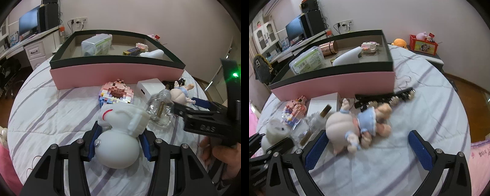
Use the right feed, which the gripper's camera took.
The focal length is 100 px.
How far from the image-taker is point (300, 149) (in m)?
0.059

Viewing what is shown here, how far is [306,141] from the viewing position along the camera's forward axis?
9.4cm

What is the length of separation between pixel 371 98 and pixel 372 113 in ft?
0.124

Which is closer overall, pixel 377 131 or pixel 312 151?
pixel 312 151

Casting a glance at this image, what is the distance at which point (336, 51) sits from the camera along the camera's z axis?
269 mm

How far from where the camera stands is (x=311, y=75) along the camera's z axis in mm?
118

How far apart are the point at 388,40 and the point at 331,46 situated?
1.116 meters

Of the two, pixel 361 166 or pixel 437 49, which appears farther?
pixel 437 49

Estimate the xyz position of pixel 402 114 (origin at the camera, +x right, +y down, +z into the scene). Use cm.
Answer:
(4.4, 2.2, 12.2)

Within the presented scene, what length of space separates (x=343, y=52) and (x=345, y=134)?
0.878 feet

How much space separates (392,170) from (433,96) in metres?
0.128

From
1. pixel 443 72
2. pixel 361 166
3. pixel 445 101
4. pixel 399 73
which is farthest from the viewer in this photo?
pixel 443 72

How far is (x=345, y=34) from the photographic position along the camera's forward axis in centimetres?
26.2

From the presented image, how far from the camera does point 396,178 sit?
0.072 metres

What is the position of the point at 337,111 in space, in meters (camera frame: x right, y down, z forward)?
(-0.042, 0.017, 0.121)

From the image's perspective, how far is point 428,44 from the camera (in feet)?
2.656

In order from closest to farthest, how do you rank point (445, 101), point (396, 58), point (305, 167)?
point (305, 167), point (445, 101), point (396, 58)

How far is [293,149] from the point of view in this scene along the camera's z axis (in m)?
0.097

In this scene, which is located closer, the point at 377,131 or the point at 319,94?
the point at 377,131

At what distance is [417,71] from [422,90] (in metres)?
0.054

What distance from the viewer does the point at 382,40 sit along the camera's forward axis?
0.225 metres

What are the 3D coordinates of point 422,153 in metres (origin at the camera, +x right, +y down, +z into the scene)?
(0.050, 0.050, 0.067)

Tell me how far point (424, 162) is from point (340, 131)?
3.39 inches
